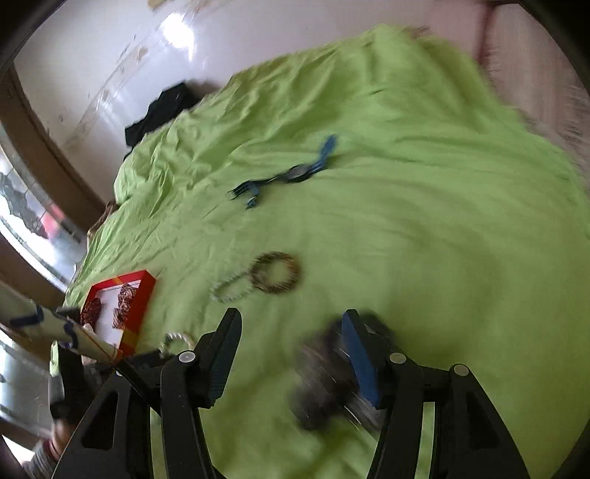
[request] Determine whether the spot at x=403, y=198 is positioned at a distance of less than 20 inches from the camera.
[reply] yes
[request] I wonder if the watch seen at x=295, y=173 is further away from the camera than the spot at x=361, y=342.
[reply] yes
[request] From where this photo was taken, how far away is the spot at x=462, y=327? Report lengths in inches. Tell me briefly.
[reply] 5.3 inches, roughly.
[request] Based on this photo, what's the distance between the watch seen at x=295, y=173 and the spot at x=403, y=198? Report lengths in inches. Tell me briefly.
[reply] About 7.5 inches apart.
